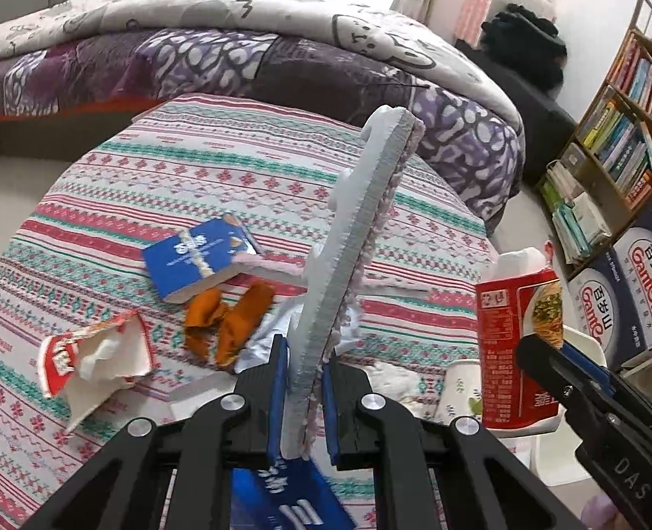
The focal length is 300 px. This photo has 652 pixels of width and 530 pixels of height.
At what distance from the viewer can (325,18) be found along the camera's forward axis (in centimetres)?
44.0

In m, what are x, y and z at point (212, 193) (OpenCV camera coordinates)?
(-0.123, -0.080, 0.310)

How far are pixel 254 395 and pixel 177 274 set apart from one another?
7.15 inches

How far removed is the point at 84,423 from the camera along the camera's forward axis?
15.3cm

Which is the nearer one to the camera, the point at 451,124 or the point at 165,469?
the point at 165,469

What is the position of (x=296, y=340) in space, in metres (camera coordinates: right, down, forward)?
(-0.010, 0.026, 0.103)

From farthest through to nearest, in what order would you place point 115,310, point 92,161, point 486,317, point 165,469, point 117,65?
1. point 117,65
2. point 92,161
3. point 115,310
4. point 486,317
5. point 165,469

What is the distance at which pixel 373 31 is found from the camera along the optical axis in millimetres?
455

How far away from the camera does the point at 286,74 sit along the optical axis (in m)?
0.434

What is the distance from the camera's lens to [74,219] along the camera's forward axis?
0.808 feet

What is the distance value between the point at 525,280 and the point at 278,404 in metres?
0.136

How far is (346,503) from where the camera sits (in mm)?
175

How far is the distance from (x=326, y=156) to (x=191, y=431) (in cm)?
37.2

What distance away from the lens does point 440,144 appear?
0.487 m

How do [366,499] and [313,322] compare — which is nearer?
[313,322]

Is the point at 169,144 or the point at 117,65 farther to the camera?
the point at 117,65

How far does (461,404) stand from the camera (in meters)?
0.208

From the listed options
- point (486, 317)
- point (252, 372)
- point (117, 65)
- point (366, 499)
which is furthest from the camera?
point (117, 65)

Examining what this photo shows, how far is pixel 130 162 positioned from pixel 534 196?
4.828 ft

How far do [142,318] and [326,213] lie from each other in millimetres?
214

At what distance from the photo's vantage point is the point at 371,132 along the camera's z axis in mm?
88

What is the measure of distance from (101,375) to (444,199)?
0.448 metres

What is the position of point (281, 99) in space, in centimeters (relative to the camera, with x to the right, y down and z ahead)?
(-7.1, -28.2, 45.6)
